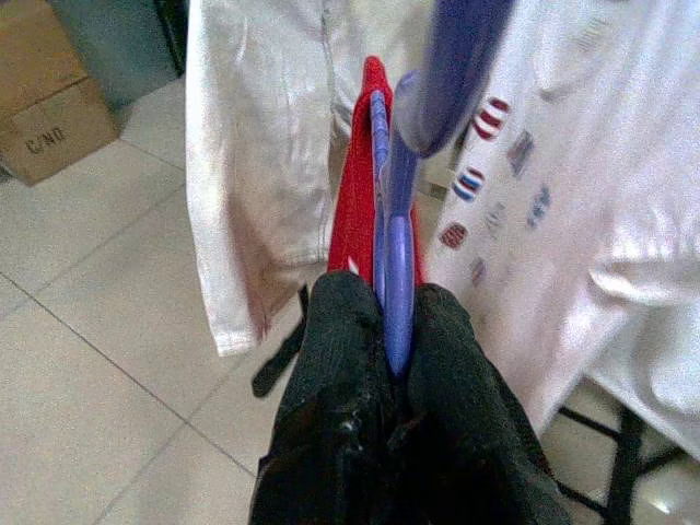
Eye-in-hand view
greater camera distance (the surface at (156,417), the surface at (524,165))	the surface at (156,417)
greater camera distance (the surface at (639,81), the surface at (450,441))	the surface at (639,81)
greater camera distance (the surface at (557,93), the surface at (346,330))	the surface at (557,93)
estimated depth of the surface at (327,301)	3.0 inches
dist the surface at (450,441) to the surface at (327,301)	1.2 inches
distance from the surface at (639,81) to the surface at (557,93)	3.9 inches
